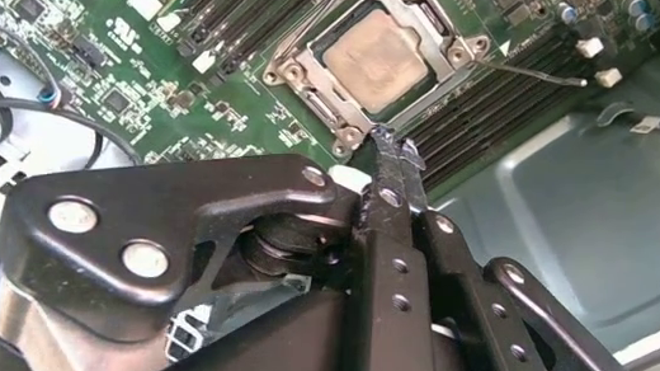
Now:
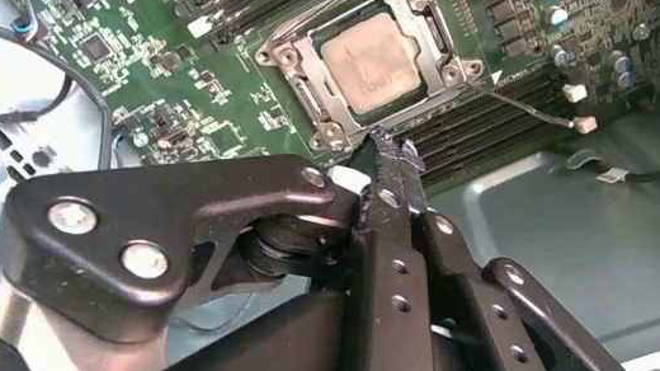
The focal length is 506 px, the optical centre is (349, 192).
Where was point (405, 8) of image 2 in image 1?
[397, 0]
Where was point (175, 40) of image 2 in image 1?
[186, 78]
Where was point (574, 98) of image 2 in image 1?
[590, 53]
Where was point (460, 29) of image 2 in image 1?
[457, 9]
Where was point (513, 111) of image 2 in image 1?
[528, 79]
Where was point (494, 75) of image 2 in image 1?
[502, 47]
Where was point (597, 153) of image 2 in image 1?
[627, 104]
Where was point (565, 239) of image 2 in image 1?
[605, 200]
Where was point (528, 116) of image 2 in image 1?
[544, 82]
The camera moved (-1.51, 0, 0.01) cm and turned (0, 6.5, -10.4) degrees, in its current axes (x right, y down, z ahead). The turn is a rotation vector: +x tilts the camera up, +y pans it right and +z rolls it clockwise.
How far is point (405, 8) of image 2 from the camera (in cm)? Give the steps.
In image 1: (397, 0)
Lens distortion: small
With the camera's turn undone = (397, 0) rotated by (0, -6.5, 10.4) degrees = (373, 8)
Shift in x = 373 - 405 = -32 px
Pixels from centre = 373 - 349 = 24 px
Depth = (focal length * move right - pixels from centre * move ahead) / shift = (506 * (-1.51) - 24 * 0.01) / (-32) = (-764.06 - 0.24) / (-32) = -764.3 / (-32) = 23.9 cm
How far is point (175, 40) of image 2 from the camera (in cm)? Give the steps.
In image 1: (186, 78)
Lens distortion: small
With the camera's turn undone = (186, 78) rotated by (0, -6.5, 10.4) degrees = (145, 39)
Shift in x = 145 - 175 = -30 px
Pixels from centre = 145 - 349 = -204 px
Depth = (focal length * move right - pixels from centre * move ahead) / shift = (506 * (-1.51) - (-204) * 0.01) / (-30) = (-764.06 - (-2.04)) / (-30) = -762.02 / (-30) = 25.4 cm
